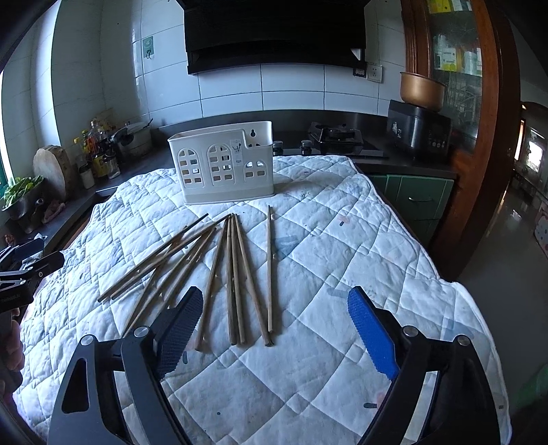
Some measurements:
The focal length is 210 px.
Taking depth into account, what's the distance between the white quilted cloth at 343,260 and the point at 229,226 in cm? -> approx. 18.4 cm
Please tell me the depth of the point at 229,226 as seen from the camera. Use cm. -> approx. 34.0 cm
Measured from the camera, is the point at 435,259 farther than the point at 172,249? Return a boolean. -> true
